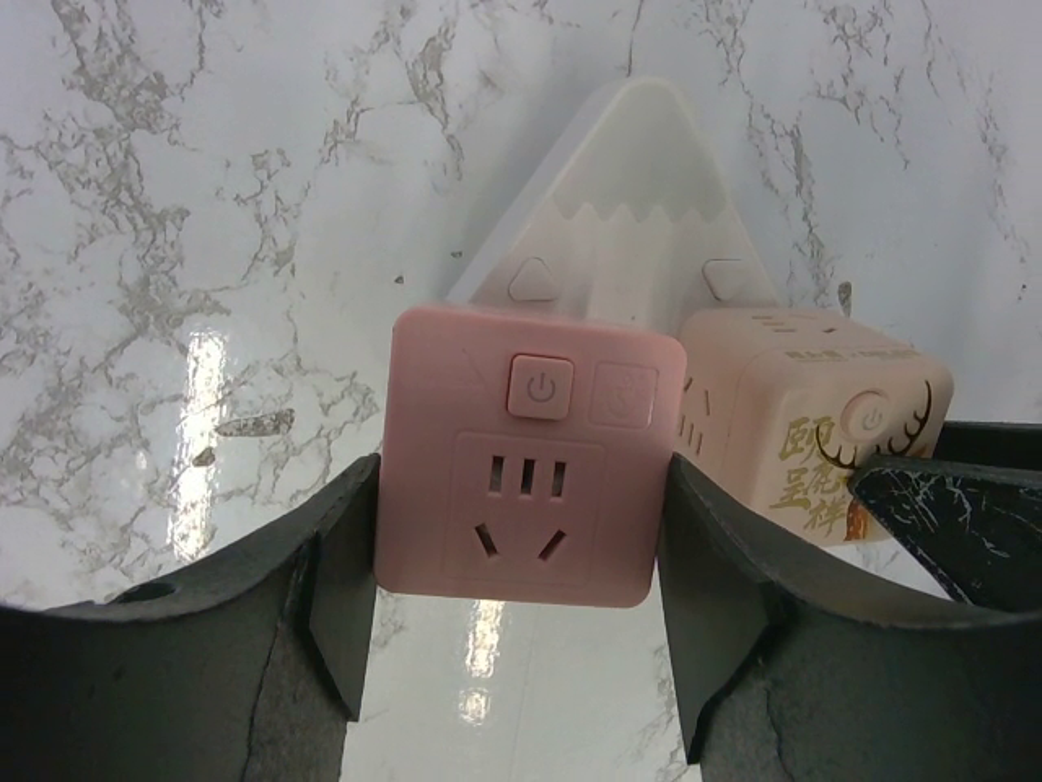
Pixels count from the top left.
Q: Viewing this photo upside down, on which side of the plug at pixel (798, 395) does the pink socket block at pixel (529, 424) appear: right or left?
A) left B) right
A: B
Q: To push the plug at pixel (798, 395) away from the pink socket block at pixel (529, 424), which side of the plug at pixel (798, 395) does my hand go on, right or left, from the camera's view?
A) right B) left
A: B
